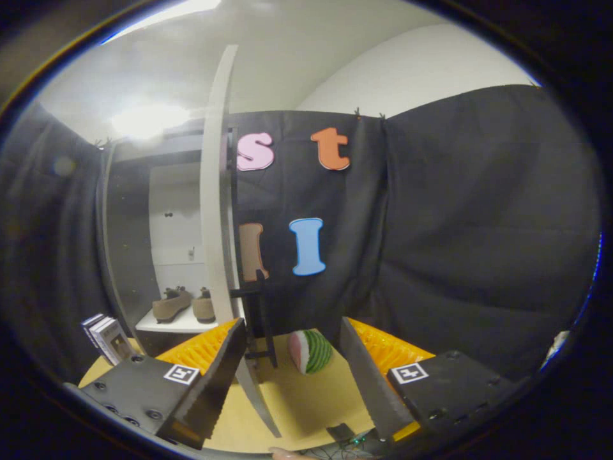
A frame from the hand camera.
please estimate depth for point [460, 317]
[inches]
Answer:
22 inches
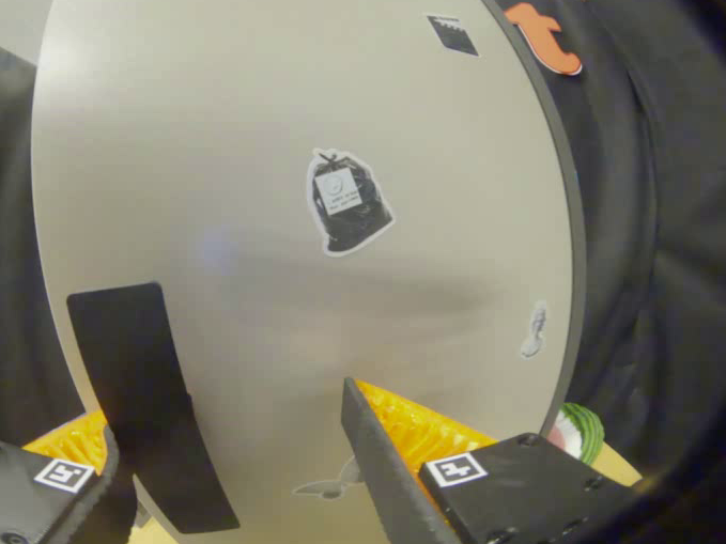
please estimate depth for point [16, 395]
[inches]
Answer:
17 inches
